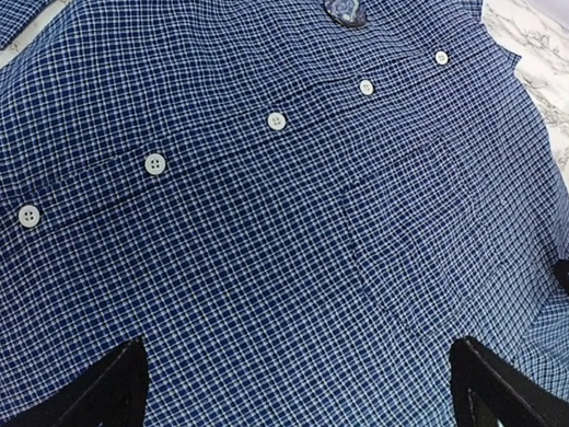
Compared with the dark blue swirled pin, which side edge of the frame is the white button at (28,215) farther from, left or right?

Right.

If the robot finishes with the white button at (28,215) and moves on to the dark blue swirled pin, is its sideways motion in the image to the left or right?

Right.

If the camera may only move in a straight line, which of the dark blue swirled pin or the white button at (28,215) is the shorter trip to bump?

The white button.

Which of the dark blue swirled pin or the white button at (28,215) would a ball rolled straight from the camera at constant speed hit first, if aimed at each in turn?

The white button.

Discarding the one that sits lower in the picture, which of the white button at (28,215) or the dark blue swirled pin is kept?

The dark blue swirled pin.

